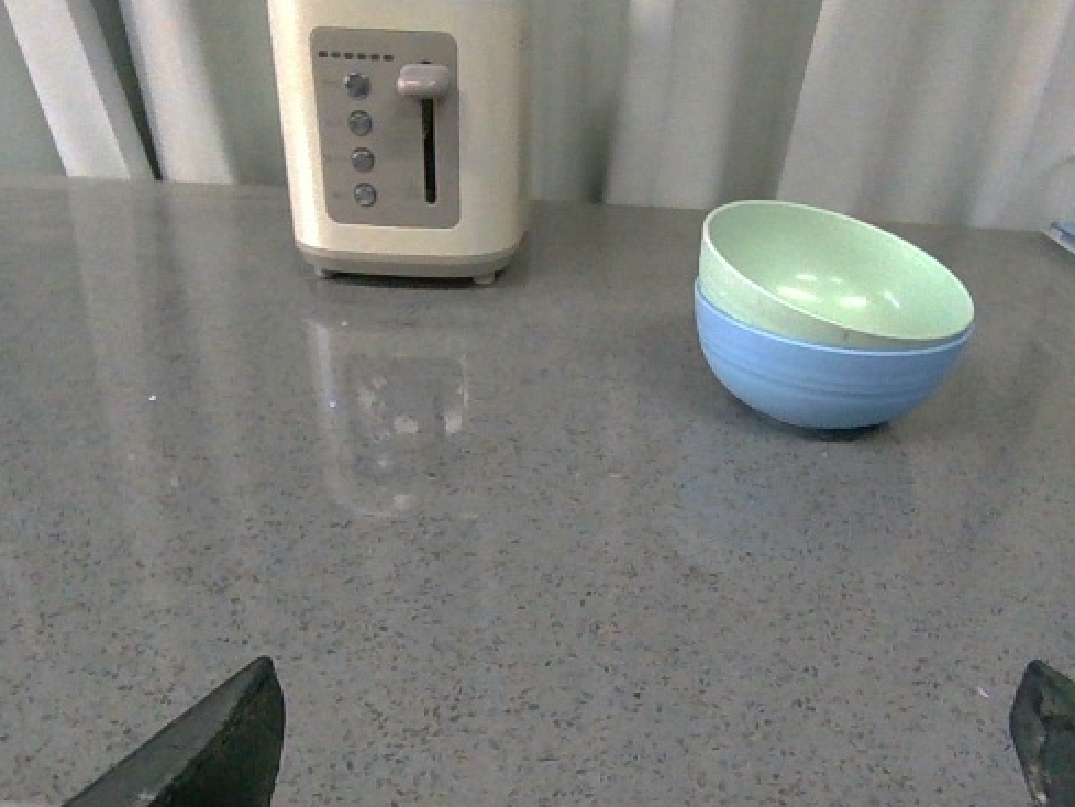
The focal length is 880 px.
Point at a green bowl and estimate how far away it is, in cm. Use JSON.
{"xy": [805, 273], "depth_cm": 48.1}
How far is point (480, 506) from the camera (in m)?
0.361
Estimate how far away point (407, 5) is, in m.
0.480
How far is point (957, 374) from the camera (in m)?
0.498
